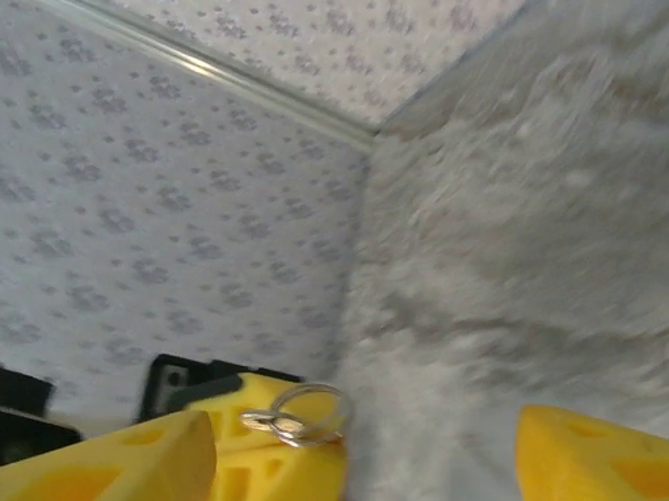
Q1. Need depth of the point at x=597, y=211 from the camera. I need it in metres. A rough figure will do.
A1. 0.42

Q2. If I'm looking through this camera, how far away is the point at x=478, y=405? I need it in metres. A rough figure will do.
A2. 0.48

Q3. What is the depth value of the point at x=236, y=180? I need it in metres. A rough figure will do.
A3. 0.83

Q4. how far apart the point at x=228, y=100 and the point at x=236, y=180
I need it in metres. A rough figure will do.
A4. 0.14

